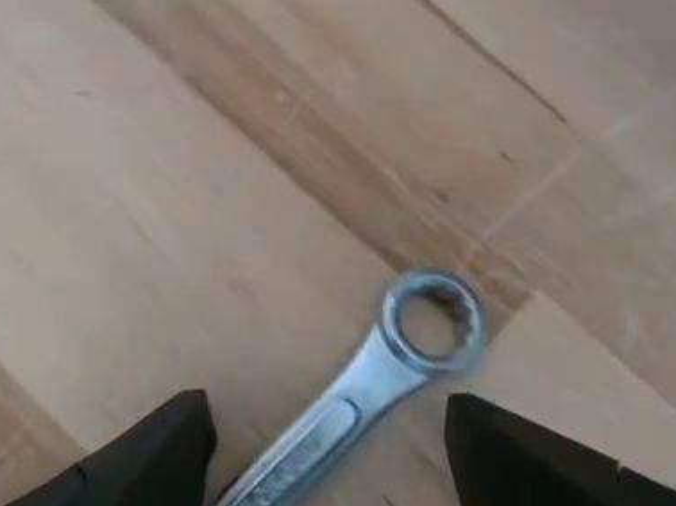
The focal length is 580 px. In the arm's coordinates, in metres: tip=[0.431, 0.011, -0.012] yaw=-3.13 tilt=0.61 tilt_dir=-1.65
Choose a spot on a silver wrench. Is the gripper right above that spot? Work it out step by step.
Silver wrench: pixel (387, 371)
Spot straight below the gripper: (330, 420)
Gap right in the image ≈ 0.009 m
Gap up in the image ≈ 0.008 m
Image right, in the arm's axes = (cos(yaw), sin(yaw)) = (cos(-3.13), sin(-3.13)) = (-1.000, -0.012)
Image up, in the arm's axes = (-sin(yaw), cos(yaw)) = (0.012, -1.000)
Move = gap right × image right + gap up × image up = 0.009 × (-1.000, -0.012) + 0.008 × (0.012, -1.000) = (-0.009, -0.008) m
Target = tip + move = (0.431, 0.011) + (-0.009, -0.008) = (0.422, 0.003) m
Distance to move = √((-0.009)² + (-0.008)²) = 0.012 m
Lined up (within 0.02 m)? 0.012 < 0.02, so yes
